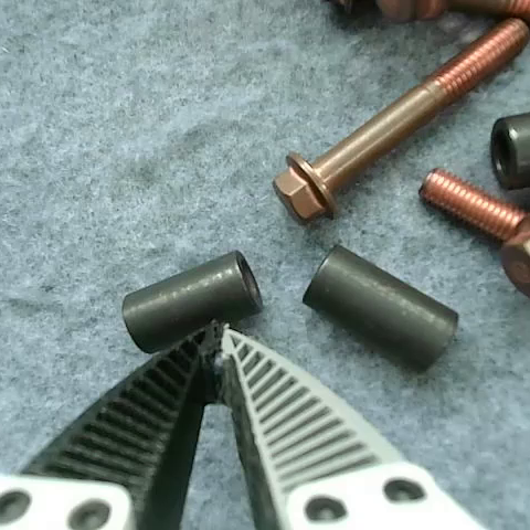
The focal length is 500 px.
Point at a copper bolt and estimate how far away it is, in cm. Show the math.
Pixel: (305, 188)
Edges: (286, 206), (481, 36)
Size in the image = √((481 − 286)² + (206 − 36)²) = 259 px
True size ≈ 6.7 cm
Depth = focal length × true size ÷ size in the image = 500 × 6.7 ÷ 259 = 12.9 cm
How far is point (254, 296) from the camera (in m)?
0.13
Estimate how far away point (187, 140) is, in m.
0.15
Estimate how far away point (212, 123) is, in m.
0.15
